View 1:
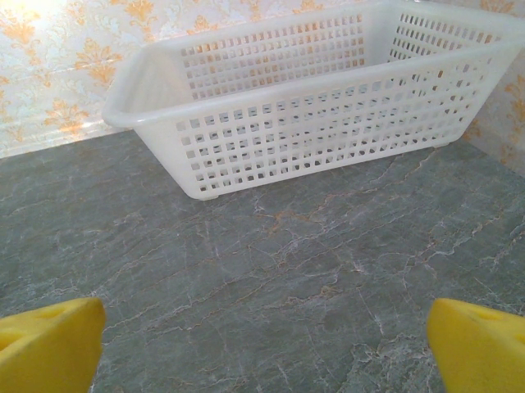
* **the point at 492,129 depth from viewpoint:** 0.354 meters
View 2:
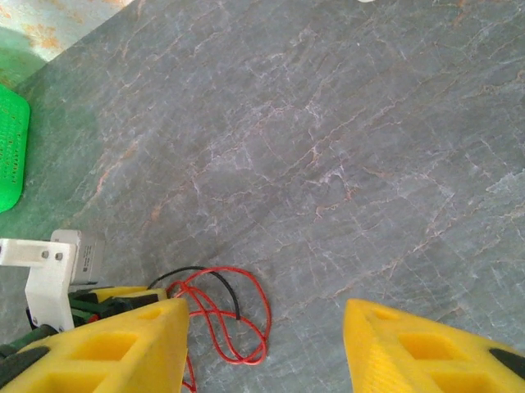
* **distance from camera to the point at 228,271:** 0.311 meters
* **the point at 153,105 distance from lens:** 0.411 meters
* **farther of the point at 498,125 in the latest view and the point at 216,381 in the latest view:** the point at 216,381 in the latest view
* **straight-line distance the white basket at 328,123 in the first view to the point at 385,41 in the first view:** 0.259 meters
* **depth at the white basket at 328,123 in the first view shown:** 0.253 meters
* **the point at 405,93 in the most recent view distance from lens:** 0.272 meters
